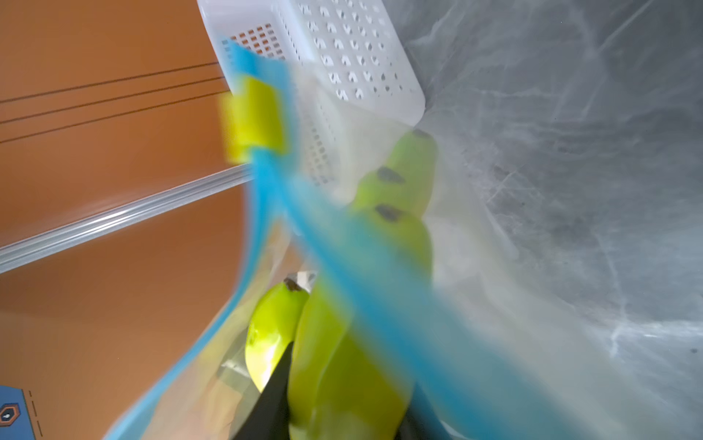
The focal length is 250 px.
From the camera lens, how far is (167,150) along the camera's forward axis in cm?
62.0

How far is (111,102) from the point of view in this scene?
1.478 feet

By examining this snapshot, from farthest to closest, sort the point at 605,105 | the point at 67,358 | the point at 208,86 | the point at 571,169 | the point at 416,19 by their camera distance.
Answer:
the point at 67,358 > the point at 208,86 > the point at 416,19 > the point at 571,169 > the point at 605,105

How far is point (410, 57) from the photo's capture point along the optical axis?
203 millimetres

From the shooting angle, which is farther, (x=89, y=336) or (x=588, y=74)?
(x=89, y=336)

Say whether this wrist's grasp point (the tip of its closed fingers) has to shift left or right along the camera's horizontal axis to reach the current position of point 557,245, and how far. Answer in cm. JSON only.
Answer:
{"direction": "right", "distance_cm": 13.8}

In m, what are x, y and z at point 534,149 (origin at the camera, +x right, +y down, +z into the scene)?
(0.117, -0.037, 0.151)

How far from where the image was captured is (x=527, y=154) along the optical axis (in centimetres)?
15.6

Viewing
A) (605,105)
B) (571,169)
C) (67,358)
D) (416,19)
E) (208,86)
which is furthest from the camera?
(67,358)

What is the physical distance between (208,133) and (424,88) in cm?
60.9

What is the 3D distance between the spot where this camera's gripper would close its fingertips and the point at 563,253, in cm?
15.7

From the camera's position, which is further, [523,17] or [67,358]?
[67,358]

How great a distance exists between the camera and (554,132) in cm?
14.0

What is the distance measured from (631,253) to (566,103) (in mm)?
81

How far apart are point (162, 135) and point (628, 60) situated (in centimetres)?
72.5

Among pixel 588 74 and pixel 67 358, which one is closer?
pixel 588 74

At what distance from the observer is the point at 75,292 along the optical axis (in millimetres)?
664

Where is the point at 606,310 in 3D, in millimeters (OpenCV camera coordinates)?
(160, 54, 150)

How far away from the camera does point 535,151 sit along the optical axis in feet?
0.497

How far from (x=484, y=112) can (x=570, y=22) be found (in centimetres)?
5.7

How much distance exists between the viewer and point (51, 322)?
0.634m

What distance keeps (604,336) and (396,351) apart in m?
0.163

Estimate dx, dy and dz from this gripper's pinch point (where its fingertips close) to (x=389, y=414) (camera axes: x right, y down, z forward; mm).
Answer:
(11, -2, -31)

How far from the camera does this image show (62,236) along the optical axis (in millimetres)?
670

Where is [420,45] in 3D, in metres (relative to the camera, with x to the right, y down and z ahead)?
(0.060, -0.123, 0.192)

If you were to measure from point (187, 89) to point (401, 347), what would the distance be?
602mm

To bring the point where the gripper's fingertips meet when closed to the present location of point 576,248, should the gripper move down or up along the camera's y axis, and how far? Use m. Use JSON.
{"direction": "up", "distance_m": 0.031}
